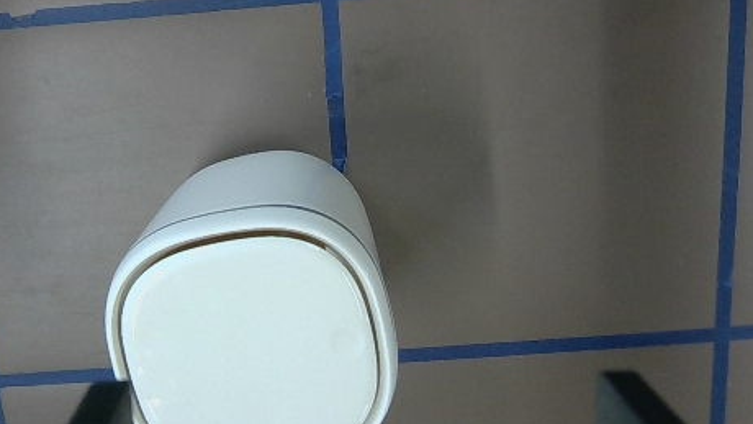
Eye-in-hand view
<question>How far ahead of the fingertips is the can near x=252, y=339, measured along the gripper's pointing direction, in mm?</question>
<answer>177</answer>
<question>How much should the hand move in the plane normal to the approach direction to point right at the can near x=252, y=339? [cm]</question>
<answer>3.5 left, then 5.8 down</answer>
